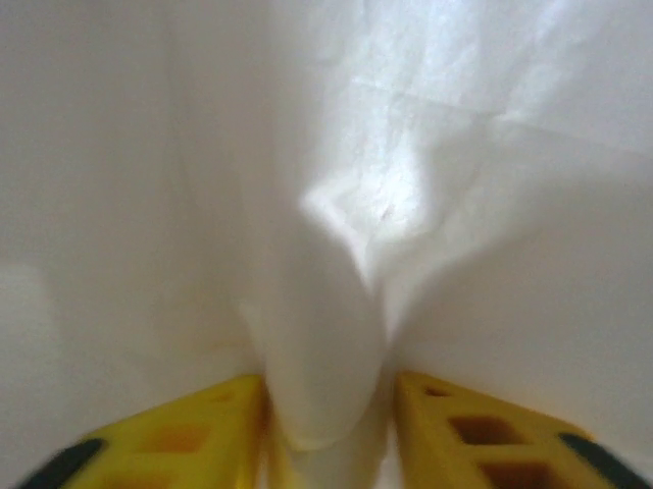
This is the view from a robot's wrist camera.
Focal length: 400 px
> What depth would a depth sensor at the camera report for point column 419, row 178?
roughly 84 mm
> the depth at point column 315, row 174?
roughly 80 mm
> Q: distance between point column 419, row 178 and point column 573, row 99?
roughly 33 mm
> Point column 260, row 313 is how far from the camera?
roughly 87 mm
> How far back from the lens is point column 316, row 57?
roughly 75 mm
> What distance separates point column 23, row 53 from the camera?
roughly 74 mm
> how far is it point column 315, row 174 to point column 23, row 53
roughly 59 mm
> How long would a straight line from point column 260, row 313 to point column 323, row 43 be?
roughly 56 mm
